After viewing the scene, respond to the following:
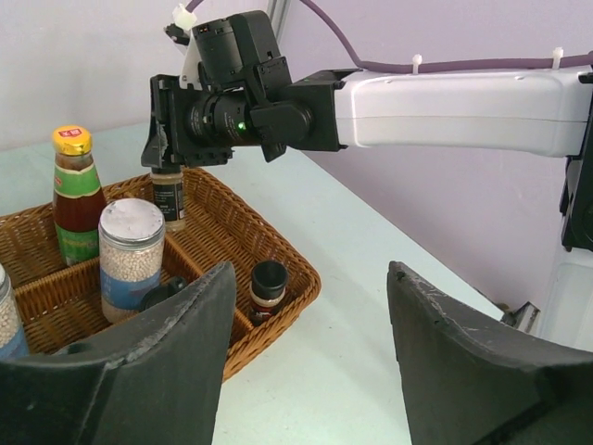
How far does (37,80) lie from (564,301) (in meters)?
0.70

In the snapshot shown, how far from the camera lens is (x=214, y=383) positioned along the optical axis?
0.12 metres

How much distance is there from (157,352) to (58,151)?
1.218 feet

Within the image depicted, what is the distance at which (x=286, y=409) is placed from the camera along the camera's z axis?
452 mm

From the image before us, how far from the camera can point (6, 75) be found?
1.818ft

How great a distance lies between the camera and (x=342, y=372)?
1.661 ft

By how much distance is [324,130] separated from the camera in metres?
0.33

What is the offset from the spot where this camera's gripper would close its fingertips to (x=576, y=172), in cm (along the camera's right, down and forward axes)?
(19.3, -5.3, 12.2)

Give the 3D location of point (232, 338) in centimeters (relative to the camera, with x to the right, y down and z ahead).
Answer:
(-7.6, 13.8, 47.6)

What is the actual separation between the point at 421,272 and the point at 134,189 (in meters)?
0.48

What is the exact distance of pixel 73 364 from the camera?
5.2 centimetres

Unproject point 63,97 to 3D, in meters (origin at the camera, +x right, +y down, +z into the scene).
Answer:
(-0.361, -0.193, 0.631)

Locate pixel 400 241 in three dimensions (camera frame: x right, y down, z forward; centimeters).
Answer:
(19.4, 3.5, 73.2)

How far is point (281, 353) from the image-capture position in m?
0.50

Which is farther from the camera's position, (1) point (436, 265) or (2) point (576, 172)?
(1) point (436, 265)

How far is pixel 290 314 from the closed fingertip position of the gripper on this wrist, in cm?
33.3

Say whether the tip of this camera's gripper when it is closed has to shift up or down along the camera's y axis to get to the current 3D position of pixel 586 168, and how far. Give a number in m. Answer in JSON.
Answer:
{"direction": "up", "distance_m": 0.054}

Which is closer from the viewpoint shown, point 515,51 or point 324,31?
point 515,51

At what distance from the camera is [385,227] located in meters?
0.75

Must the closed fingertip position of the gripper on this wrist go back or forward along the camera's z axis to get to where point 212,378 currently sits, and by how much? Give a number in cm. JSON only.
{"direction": "back", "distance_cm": 3.5}

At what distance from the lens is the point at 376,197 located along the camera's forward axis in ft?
2.75

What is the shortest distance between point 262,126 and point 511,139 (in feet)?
0.66

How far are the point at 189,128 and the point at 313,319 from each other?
29.7 centimetres

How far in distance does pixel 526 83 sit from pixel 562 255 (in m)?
0.14

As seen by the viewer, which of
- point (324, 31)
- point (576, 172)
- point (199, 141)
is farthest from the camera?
point (324, 31)

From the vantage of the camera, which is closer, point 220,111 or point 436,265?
point 220,111

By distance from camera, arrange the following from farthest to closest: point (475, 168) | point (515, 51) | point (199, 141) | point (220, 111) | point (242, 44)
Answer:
point (475, 168) → point (515, 51) → point (199, 141) → point (220, 111) → point (242, 44)
